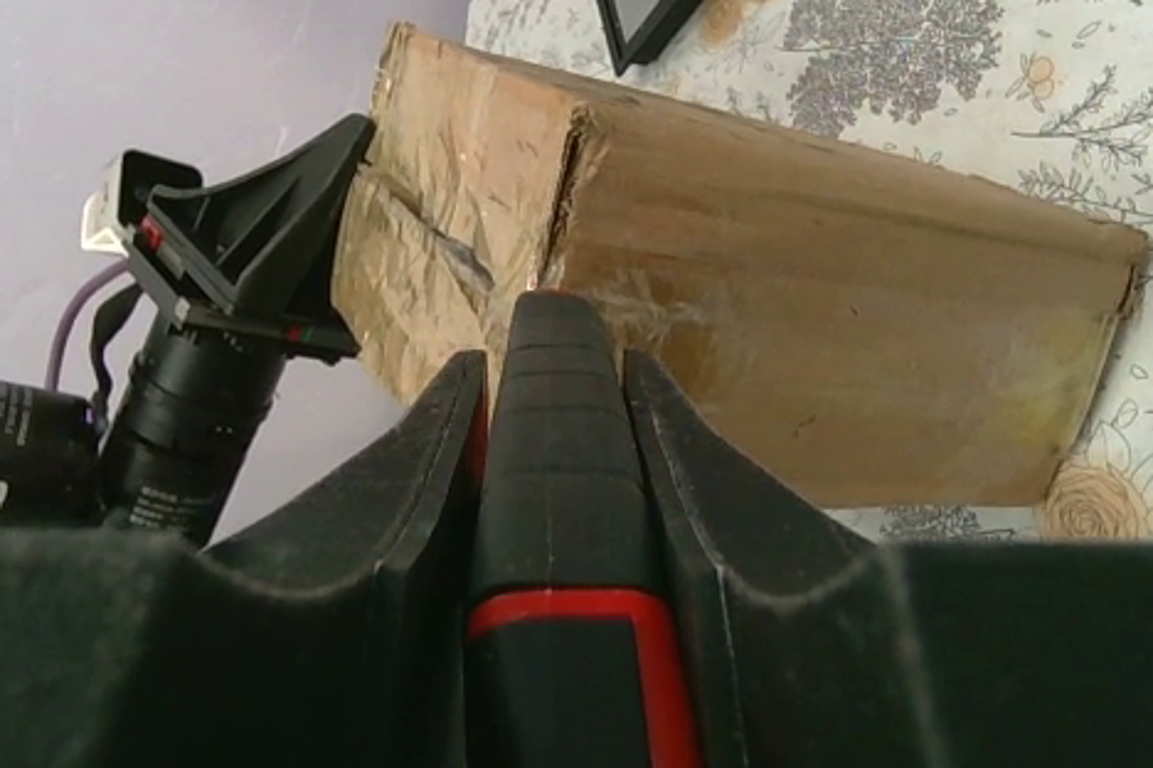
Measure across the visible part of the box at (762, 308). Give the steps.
Real size ≈ 26.2 cm
Edge pixels: (350, 199), (1090, 396)
Apparent size = √((1090 - 350)² + (396 - 199)²) = 766 px
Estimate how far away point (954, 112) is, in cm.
39.4
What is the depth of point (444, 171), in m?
0.29
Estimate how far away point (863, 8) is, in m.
0.45
